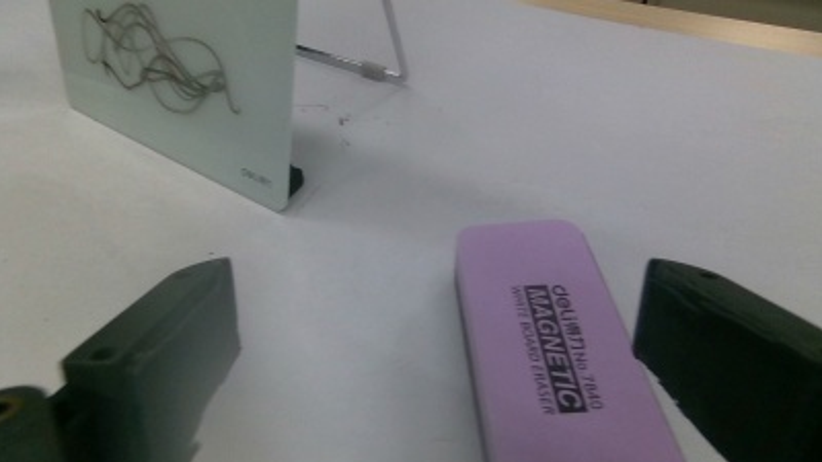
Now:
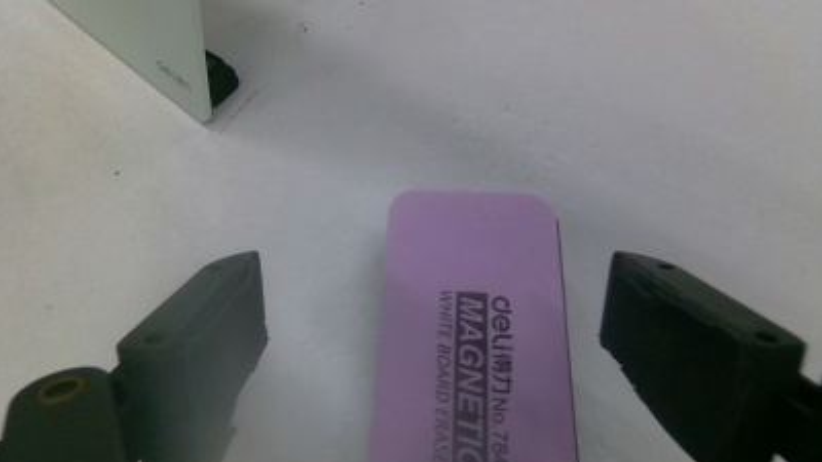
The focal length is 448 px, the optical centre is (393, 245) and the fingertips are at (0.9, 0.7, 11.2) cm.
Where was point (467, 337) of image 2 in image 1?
[541, 315]
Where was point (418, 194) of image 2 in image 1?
[476, 227]
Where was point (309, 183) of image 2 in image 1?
[375, 245]
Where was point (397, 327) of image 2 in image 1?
[484, 315]
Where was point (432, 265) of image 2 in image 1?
[500, 271]
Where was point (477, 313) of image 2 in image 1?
[543, 298]
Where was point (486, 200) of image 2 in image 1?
[527, 225]
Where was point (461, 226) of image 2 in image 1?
[514, 244]
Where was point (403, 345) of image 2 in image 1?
[493, 327]
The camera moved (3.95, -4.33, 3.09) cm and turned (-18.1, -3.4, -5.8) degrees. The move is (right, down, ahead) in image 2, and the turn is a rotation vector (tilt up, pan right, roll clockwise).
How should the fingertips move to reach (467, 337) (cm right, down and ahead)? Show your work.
In image 1: (541, 315)
Lens distortion: small
Corrected for the turn = (541, 315) rotated by (18.1, 3.4, 5.8) degrees = (570, 189)
Disparity in y = 189 − 337 = -148 px
Pixels from centre = 189 − 245 = -56 px
Depth = (focal length × move down − pixels from centre × move ahead) / disparity = (448 × (-4.33) − (-56) × 3.09) / (-148) = (-1939.84 − (-173.04)) / (-148) = -1766.8 / (-148) = 11.9 cm
Right of the camera = (x − centre x) × depth / focal length = (467 − 393) × 11.9 / 448 = 2.0 cm
Down from the camera = (y − centre y) × depth / focal length = (337 − 245) × 11.9 / 448 = 2.4 cm
From the fingertips = (right, down, depth) − fingertips = (2.0, 2.4, 11.9) − (0.9, 0.7, 11.2) = (1.1, 1.7, 0.7) cm
Between the fingers? no
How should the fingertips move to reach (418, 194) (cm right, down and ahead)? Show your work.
In image 1: (476, 227)
Lens distortion: small
Corrected for the turn = (476, 227) rotated by (18.1, 3.4, 5.8) degrees = (519, 88)
Disparity in y = 88 − 194 = -106 px
Pixels from centre = 88 − 245 = -157 px
Depth = (focal length × move down − pixels from centre × move ahead) / disparity = (448 × (-4.33) − (-157) × 3.09) / (-106) = (-1939.84 − (-485.13)) / (-106) = -1454.71 / (-106) = 13.7 cm
Right of the camera = (x − centre x) × depth / focal length = (418 − 393) × 13.7 / 448 = 0.8 cm
Down from the camera = (y − centre y) × depth / focal length = (194 − 245) × 13.7 / 448 = -1.6 cm
From the fingertips = (right, down, depth) − fingertips = (0.8, -1.6, 13.7) − (0.9, 0.7, 11.2) = (-0.1, -2.3, 2.5) cm
Between the fingers? no
